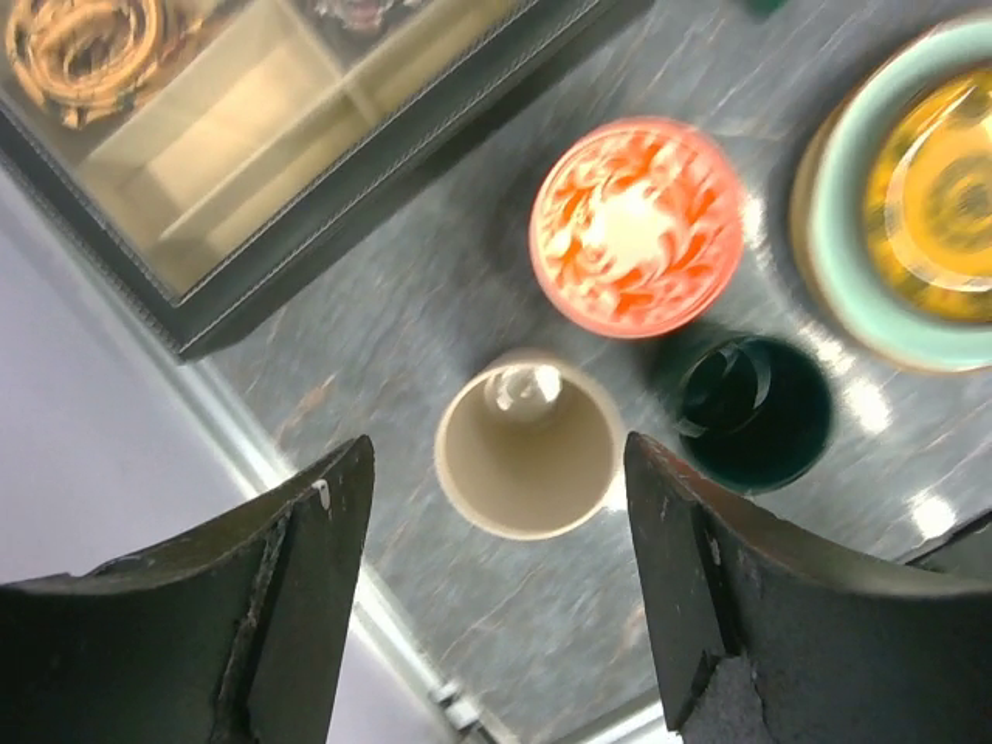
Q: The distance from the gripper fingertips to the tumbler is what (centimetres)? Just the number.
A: 23.3
